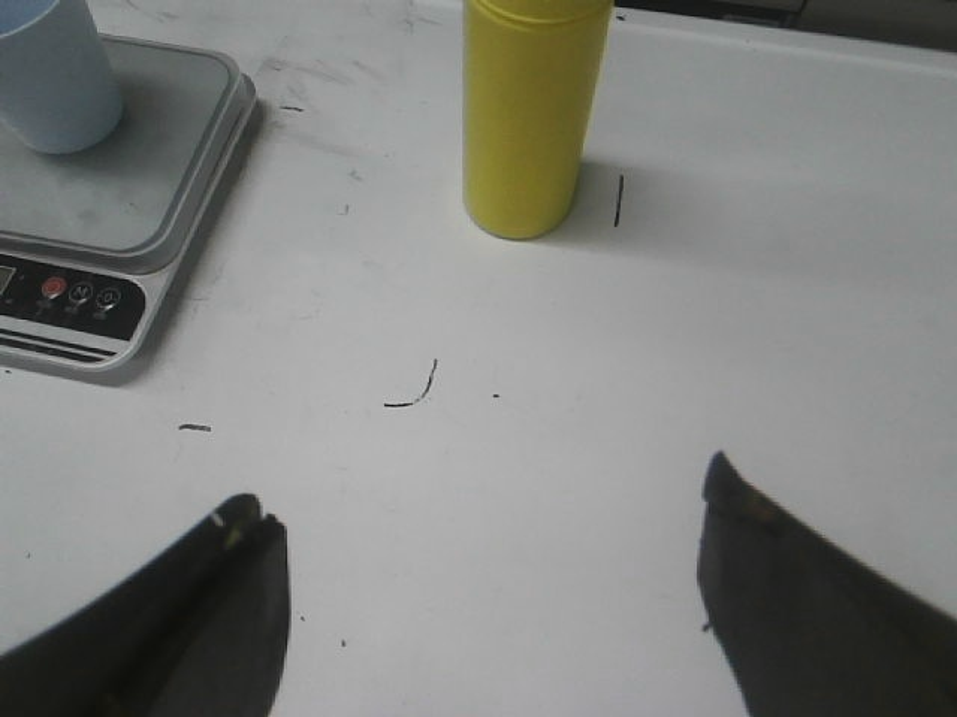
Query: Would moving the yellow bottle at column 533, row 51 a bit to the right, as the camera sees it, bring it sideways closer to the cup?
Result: no
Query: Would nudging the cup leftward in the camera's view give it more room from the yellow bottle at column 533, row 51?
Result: yes
